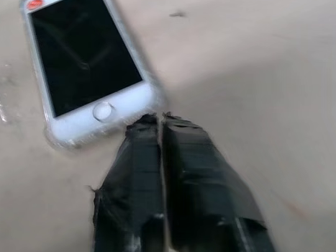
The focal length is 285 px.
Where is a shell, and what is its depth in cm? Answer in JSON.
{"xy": [51, 137], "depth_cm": 14.7}
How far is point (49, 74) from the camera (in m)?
0.165
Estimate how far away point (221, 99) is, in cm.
13.6
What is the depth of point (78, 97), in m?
0.153
